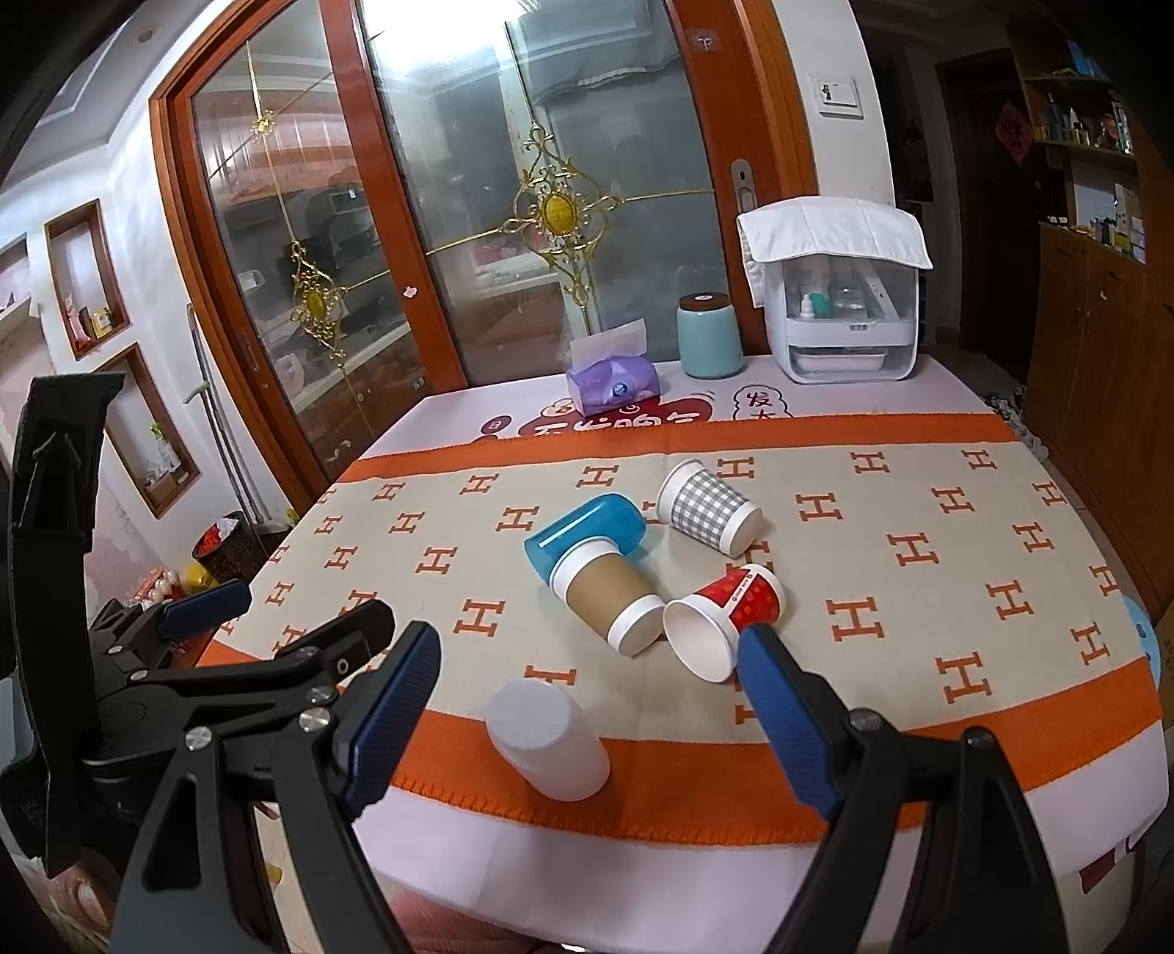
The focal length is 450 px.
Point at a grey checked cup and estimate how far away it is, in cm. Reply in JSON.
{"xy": [709, 507], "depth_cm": 39.8}
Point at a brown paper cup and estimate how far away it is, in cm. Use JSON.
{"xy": [607, 595], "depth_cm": 34.2}
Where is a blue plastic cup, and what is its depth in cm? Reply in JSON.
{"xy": [584, 533], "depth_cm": 41.1}
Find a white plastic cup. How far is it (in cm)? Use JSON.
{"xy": [547, 740], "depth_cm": 22.2}
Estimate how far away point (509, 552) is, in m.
0.493
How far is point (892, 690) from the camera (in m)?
0.264
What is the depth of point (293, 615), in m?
0.483
